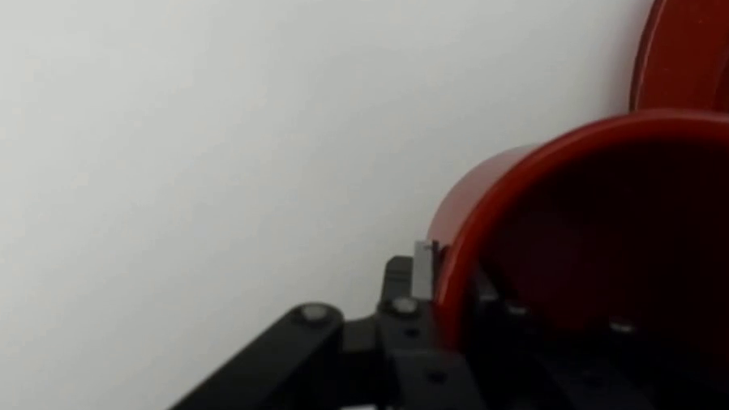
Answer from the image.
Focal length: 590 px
**Find out if pixel (95, 186) is farther than 10 cm from the camera
Answer yes or no.**
yes

**Find out if pixel (542, 255) is farther than 10 cm from the camera
Answer yes or no.**
yes

**Find out if pixel (282, 6) is farther than 10 cm from the camera
Answer yes or no.**
yes

**Find out if pixel (50, 25) is farther than 11 cm from the camera
Answer yes or no.**
yes

